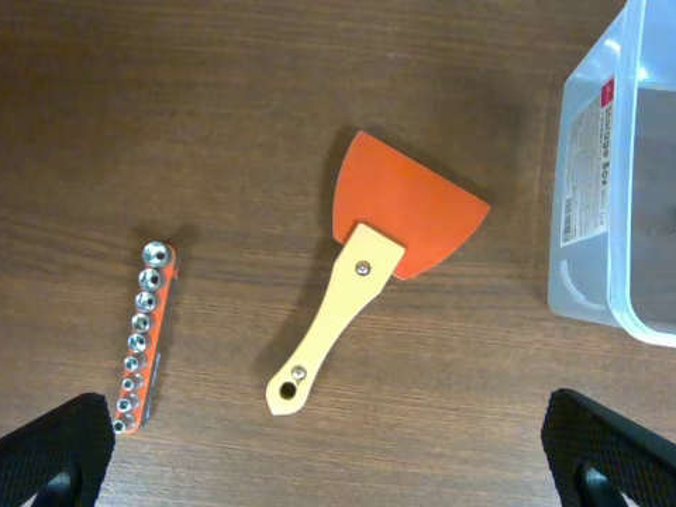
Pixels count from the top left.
Relative to the jaws, the side-to-side position of the orange scraper located at column 406, row 217 is 49 millimeters right.
From the hand's current position, the wooden handle located at column 368, row 259 is to the right.
The forward distance from the fingertips along the approach axis to the wooden handle located at column 368, row 259 is 185 millimeters.
